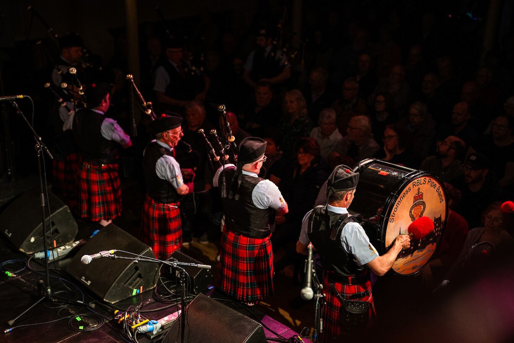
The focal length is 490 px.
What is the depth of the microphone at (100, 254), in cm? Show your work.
Edges: (80, 260), (114, 253)
Real size across the line of sight ≈ 17.9 cm
Size in the image = √((114 - 80)² + (260 - 253)²) = 35 px
Distance = focal length · real size / size in the image = 490 · 17.9 / 35 = 250.6 cm
